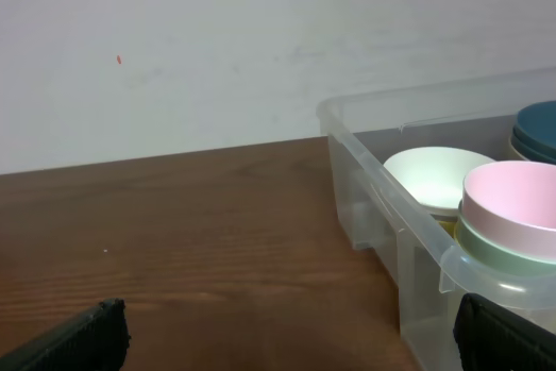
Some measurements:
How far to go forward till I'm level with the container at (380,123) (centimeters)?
Approx. 30.4 centimeters.
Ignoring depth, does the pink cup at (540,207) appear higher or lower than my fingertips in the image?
Higher.
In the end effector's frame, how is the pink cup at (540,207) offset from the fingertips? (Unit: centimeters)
Right 15.5 centimeters, down 2.7 centimeters and forward 11.1 centimeters.
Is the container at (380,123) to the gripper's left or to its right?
Right.
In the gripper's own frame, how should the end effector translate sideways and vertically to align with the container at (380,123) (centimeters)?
Right 10.6 centimeters and down 2.8 centimeters.
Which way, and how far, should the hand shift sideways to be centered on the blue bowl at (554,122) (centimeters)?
Right 28.4 centimeters.
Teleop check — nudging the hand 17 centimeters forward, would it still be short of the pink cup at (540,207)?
No.
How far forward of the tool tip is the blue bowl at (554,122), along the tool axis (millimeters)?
Approx. 284 millimeters.
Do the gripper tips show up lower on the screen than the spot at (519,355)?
No.
